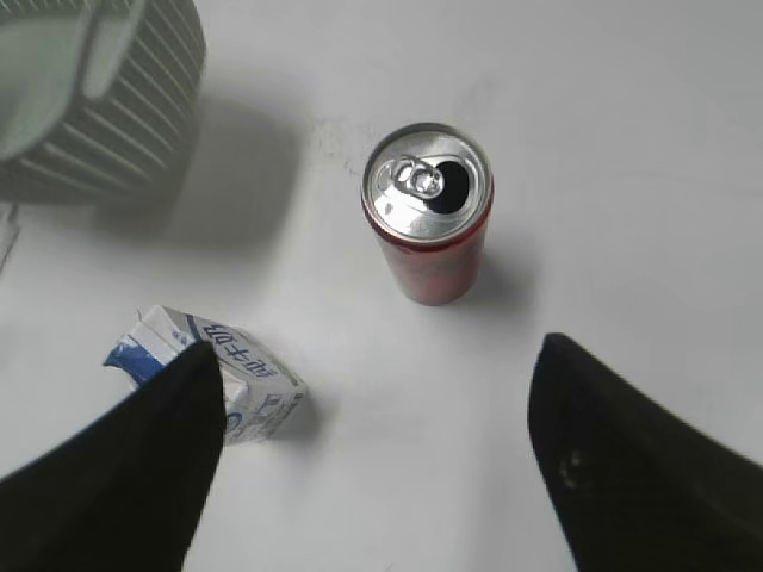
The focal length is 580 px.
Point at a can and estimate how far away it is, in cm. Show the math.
Location: (430, 215)
Edges: (361, 198), (486, 226)
Size in the image = √((486 − 361)² + (226 − 198)²) = 128 px
Actual size ≈ 5.2 cm
Distance from the camera = focal length × actual size ÷ size in the image = 580 × 5.2 ÷ 128 = 23.6 cm
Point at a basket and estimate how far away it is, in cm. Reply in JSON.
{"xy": [97, 85], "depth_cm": 28.2}
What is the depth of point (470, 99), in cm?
40.1
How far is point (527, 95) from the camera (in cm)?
39.7
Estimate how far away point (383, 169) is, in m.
0.24
